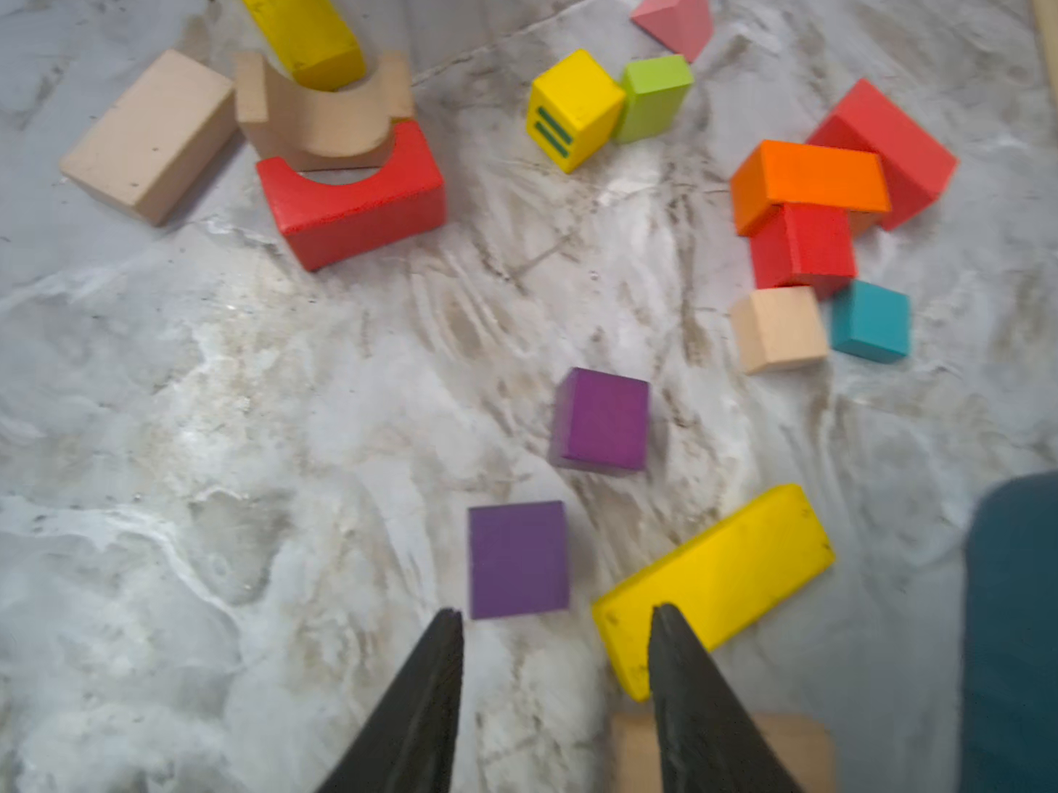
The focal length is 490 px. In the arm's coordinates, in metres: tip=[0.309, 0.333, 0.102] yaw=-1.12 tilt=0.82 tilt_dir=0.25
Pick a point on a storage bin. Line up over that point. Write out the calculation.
Storage bin: pixel (1048, 601)
Going straight down, the gripper lands at: (522, 599)
Gap right in the image ≈ 0.182 m
Gap up in the image ≈ -0.002 m
Image right, in the arm's axes = (cos(yaw), sin(yaw)) = (cos(-1.12), sin(-1.12)) = (0.436, -0.900)
Image up, in the arm's axes = (-sin(yaw), cos(yaw)) = (0.900, 0.436)
Move = gap right × image right + gap up × image up = 0.182 × (0.436, -0.900) + (-0.002) × (0.900, 0.436) = (0.078, -0.165) m
Goal = tip + move = (0.309, 0.333) + (0.078, -0.165) = (0.387, 0.168) m
Length of the move = √(0.078² + (-0.165)²) = 0.183 m
Already lined up (within 0.02 m)? 0.183 ≥ 0.02, so no
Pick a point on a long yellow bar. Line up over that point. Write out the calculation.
Long yellow bar: pixel (716, 577)
Going straight down, the gripper lands at: (522, 599)
Gap right in the image ≈ 0.071 m
Gap up in the image ≈ 0.004 m
Image right, in the arm's axes = (cos(yaw), sin(yaw)) = (cos(-1.12), sin(-1.12)) = (0.436, -0.900)
Image up, in the arm's axes = (-sin(yaw), cos(yaw)) = (0.900, 0.436)
Move = gap right × image right + gap up × image up = 0.071 × (0.436, -0.900) + 0.004 × (0.900, 0.436) = (0.035, -0.062) m
Goal = tip + move = (0.309, 0.333) + (0.035, -0.062) = (0.344, 0.271) m
Length of the move = √(0.035² + (-0.062)²) = 0.071 m
Already lined up (within 0.02 m)? 0.071 ≥ 0.02, so no
